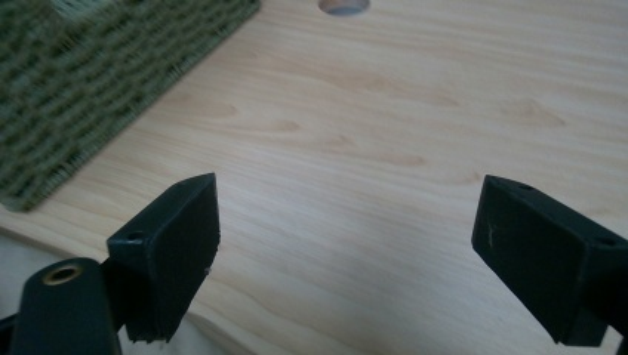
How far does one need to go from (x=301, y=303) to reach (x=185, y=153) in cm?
12.2

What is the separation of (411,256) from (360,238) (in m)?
0.026

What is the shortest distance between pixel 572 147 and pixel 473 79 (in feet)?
0.249

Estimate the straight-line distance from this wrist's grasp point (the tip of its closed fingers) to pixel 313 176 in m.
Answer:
0.081

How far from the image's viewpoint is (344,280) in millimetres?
157

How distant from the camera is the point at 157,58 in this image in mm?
232

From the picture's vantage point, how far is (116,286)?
2.51 inches

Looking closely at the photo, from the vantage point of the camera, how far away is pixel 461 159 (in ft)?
0.629

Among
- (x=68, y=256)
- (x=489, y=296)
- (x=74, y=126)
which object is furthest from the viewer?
(x=74, y=126)

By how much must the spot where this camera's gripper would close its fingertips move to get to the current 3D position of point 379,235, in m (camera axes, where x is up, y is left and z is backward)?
(-0.024, -0.026, -0.057)

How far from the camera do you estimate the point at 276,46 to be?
26.5 centimetres

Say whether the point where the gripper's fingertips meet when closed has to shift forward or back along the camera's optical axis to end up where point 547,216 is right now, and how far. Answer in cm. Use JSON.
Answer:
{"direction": "back", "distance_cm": 4.3}

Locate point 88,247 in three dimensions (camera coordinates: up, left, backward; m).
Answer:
(-0.039, 0.124, -0.175)

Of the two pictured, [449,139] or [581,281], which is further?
[449,139]

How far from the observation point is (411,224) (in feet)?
0.563

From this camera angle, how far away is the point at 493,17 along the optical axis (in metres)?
0.274

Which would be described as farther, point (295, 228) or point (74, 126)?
point (74, 126)

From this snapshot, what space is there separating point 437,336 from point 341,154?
11.0cm

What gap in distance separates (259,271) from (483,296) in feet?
0.353

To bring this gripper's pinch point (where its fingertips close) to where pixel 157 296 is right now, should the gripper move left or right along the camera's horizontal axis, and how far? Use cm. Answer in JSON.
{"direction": "left", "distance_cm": 4.0}

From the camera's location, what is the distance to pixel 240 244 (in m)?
0.171

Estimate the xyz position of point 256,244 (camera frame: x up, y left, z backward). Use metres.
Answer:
(-0.036, 0.030, -0.170)

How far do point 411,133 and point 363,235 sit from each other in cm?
7.7

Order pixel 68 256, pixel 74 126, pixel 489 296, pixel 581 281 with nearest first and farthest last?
pixel 581 281
pixel 489 296
pixel 68 256
pixel 74 126

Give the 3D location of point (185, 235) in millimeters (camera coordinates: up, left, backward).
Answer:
(-14, 29, -74)

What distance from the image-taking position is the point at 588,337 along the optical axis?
0.213ft

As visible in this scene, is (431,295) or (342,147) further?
(342,147)
